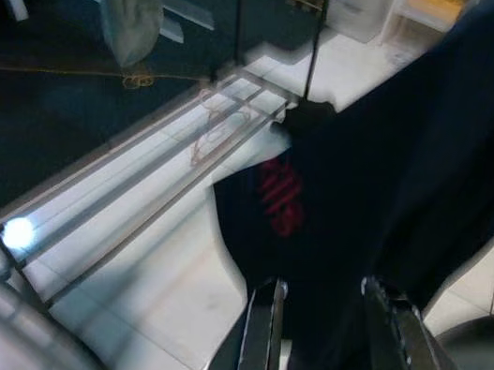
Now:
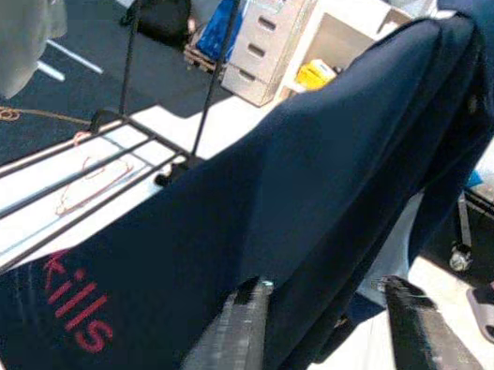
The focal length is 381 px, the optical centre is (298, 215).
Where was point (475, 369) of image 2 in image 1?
on the gripper
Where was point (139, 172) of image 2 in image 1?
[255, 122]
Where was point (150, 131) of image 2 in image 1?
[262, 81]
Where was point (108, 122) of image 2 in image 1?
[225, 77]
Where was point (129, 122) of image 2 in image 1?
[243, 74]
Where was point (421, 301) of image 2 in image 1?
on the gripper
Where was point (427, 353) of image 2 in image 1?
on the gripper
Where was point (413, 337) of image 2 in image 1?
on the gripper
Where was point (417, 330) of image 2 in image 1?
on the gripper
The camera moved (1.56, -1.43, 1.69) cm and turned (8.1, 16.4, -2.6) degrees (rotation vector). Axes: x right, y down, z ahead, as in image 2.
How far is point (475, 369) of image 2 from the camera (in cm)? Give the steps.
Same point in image 1: it moves with the camera, so can't triangulate
Depth ≈ 7.2 cm
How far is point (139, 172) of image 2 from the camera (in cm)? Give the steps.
Same point in image 1: (255, 122)
Lens distortion: small
With the camera's turn undone = (255, 122) rotated by (-8.1, -16.4, 2.6) degrees = (144, 169)
Parallax in x = 144 - 139 = 5 px, too small to triangulate
Depth ≈ 119.5 cm
